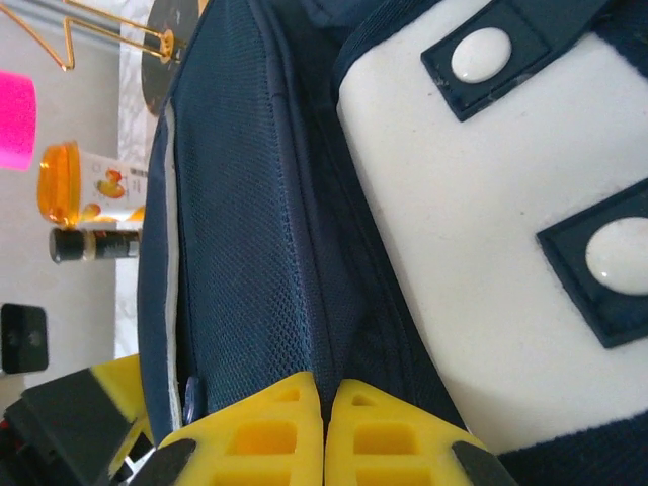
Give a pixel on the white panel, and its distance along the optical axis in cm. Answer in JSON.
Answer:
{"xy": [476, 233], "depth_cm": 9.1}

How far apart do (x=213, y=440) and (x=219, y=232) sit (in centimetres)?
8.6

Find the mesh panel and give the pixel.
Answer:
(243, 224)

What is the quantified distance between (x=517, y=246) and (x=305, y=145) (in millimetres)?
64

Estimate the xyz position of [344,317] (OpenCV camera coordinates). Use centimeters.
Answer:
(0.5, 1.7, 9.6)

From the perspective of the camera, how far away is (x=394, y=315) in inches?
4.11

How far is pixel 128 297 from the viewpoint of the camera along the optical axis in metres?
0.571

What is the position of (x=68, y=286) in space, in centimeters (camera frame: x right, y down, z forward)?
(-40.3, 6.3, 62.3)

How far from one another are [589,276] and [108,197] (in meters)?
0.473

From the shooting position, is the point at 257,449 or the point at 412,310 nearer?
the point at 257,449

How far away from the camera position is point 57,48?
614 millimetres

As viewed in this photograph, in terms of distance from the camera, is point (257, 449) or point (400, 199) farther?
point (400, 199)

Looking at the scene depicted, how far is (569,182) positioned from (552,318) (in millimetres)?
27

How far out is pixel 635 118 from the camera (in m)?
0.073

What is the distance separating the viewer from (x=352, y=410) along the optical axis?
0.242ft

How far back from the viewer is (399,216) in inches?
4.19

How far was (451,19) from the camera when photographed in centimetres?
10.1

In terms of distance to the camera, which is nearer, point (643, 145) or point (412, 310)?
point (643, 145)

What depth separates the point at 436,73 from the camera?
101mm
